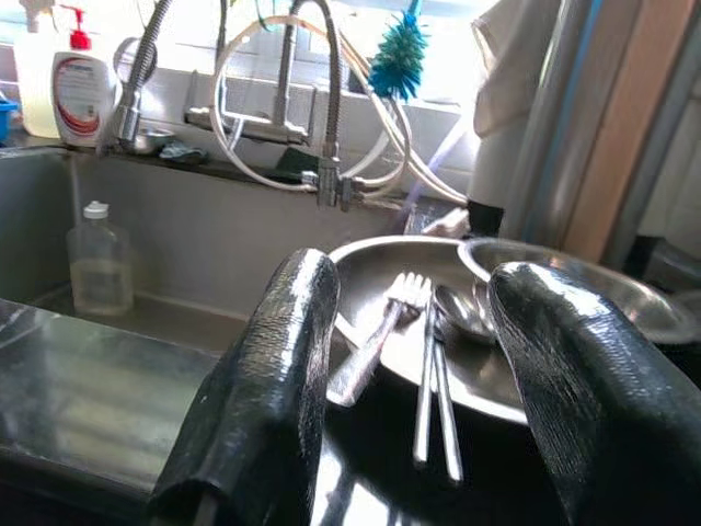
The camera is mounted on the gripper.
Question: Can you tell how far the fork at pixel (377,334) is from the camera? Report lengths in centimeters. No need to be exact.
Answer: 20 cm.

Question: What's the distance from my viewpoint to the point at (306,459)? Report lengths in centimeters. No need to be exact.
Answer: 6 cm.

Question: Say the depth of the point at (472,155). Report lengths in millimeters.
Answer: 589 mm.

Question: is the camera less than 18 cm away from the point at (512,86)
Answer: No.

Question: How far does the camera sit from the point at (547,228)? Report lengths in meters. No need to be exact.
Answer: 0.38 m.

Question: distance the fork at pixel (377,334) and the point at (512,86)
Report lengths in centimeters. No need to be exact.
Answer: 36 cm.

